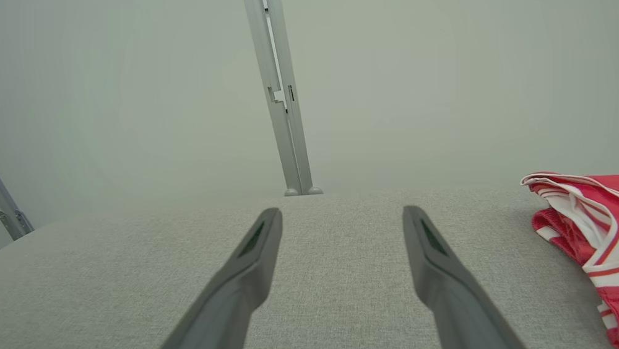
the point at (293,298) or the point at (280,135) nearer to camera

point at (293,298)

the point at (410,325) or the point at (89,292) nearer to camera

point at (410,325)

the point at (189,274) or the point at (328,49) nearer to camera

point at (189,274)

Give the depth of the point at (480,114) relative to the camera. I need it in centimeters.

66.6

